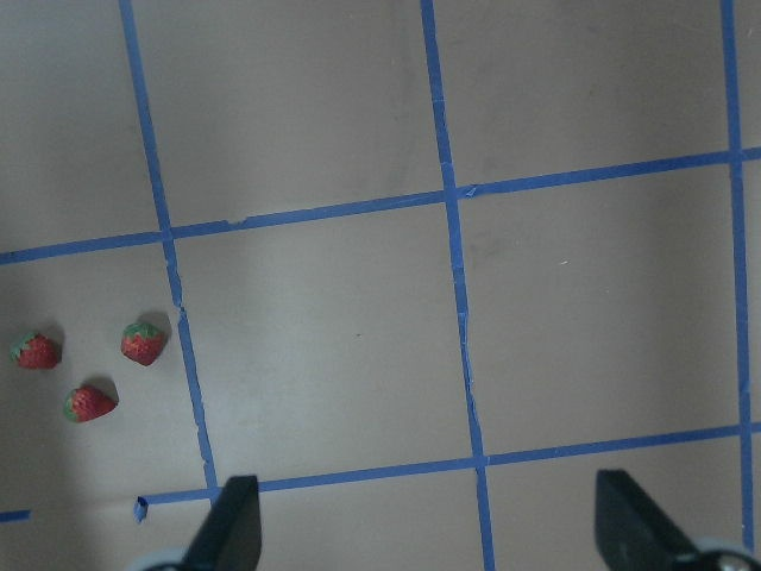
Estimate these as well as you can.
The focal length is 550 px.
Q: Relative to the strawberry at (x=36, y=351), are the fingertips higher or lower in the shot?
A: Lower.
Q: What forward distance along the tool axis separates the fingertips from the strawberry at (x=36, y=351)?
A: Around 11.7 inches.
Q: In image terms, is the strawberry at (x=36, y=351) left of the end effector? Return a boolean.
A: True
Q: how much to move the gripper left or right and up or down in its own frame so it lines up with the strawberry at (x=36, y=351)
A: Left: 12.0 inches, then down: 1.1 inches.
